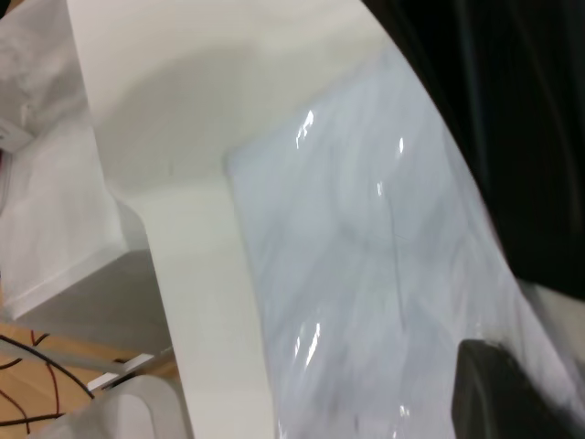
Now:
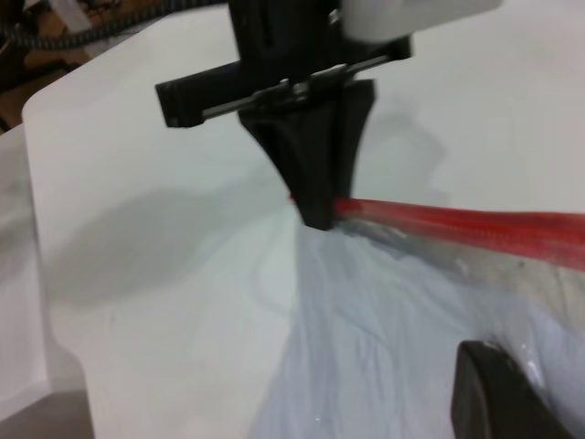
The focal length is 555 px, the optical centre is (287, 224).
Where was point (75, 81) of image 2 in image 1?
out of view
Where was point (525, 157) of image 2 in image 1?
out of view
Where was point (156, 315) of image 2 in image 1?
[223, 161]
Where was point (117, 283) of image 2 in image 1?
[175, 124]
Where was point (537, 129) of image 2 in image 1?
out of view
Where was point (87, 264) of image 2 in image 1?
[140, 104]
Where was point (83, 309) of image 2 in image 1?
[140, 156]
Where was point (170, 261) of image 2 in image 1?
[236, 95]
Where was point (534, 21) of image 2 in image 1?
out of view
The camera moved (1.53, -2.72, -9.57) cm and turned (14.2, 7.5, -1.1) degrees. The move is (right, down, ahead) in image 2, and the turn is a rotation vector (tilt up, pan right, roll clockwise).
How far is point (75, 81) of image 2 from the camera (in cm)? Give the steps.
Same point in image 1: out of view, so can't triangulate
Estimated depth: about 72.5 cm
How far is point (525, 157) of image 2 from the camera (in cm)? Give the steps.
Same point in image 1: out of view, so can't triangulate
Estimated depth: about 44.4 cm
